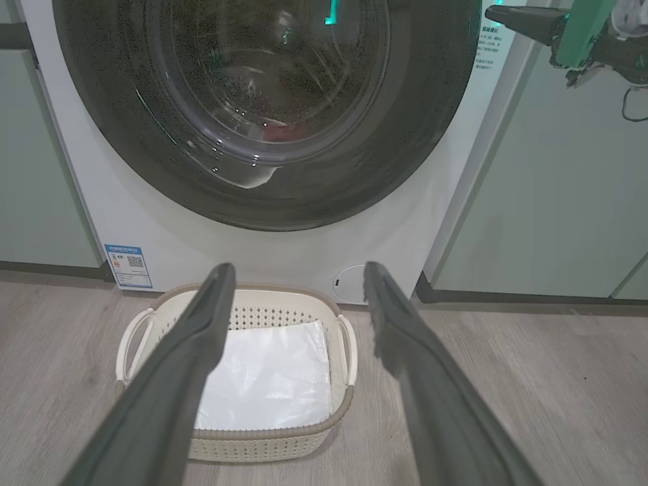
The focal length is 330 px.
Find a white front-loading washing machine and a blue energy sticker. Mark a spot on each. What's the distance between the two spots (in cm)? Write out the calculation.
White front-loading washing machine: pixel (267, 142), depth ≈ 51.1 cm
Blue energy sticker: pixel (126, 262), depth ≈ 64.1 cm
Gap in the image plane ≈ 35.2 cm
Depth gap = 64.1 - 51.1 = 13.0 cm
Distance = √(gap in the image plane² + depth gap²) = √(35.2² + 13.0²) = 37.5 cm
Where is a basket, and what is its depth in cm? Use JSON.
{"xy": [271, 306], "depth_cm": 57.7}
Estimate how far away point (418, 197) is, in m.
0.541
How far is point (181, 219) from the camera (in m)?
0.574
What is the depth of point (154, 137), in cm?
46.7
